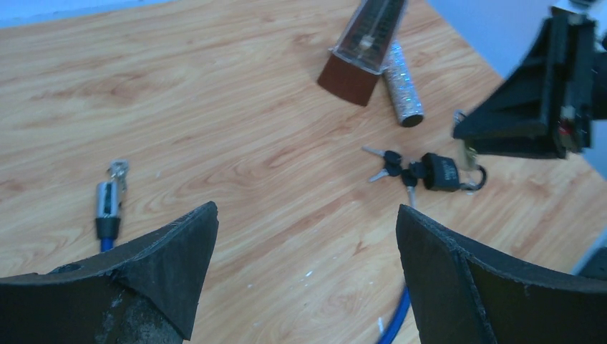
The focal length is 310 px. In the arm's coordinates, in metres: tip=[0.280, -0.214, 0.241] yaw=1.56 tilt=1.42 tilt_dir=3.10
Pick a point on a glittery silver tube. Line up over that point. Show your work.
Glittery silver tube: pixel (399, 82)
Where the gripper would land: (261, 291)
Error right in the picture ≈ 0.195 m
Error up in the picture ≈ 0.332 m
Picture right, in the arm's axes = (cos(yaw), sin(yaw)) = (cos(1.56), sin(1.56)) = (0.011, 1.000)
Picture up, in the arm's axes = (-sin(yaw), cos(yaw)) = (-1.000, 0.011)
Move = error right × picture right + error up × picture up = 0.195 × (0.011, 1.000) + 0.332 × (-1.000, 0.011) = (-0.330, 0.199) m
New position = tip + move = (0.280, -0.214) + (-0.330, 0.199) = (-0.050, -0.015) m
Length of the move = √((-0.330)² + 0.199²) = 0.385 m
Lined up before moving (within 0.02 m)? 0.385 ≥ 0.02, so no
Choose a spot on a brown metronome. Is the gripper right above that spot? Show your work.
Brown metronome: pixel (351, 74)
Where the gripper would land: (261, 291)
Error right in the picture ≈ 0.105 m
Error up in the picture ≈ 0.309 m
Picture right, in the arm's axes = (cos(yaw), sin(yaw)) = (cos(1.56), sin(1.56)) = (0.011, 1.000)
Picture up, in the arm's axes = (-sin(yaw), cos(yaw)) = (-1.000, 0.011)
Move = error right × picture right + error up × picture up = 0.105 × (0.011, 1.000) + 0.309 × (-1.000, 0.011) = (-0.308, 0.108) m
New position = tip + move = (0.280, -0.214) + (-0.308, 0.108) = (-0.028, -0.106) m
Length of the move = √((-0.308)² + 0.108²) = 0.326 m
Lined up (within 0.02 m)? 0.326 ≥ 0.02, so no
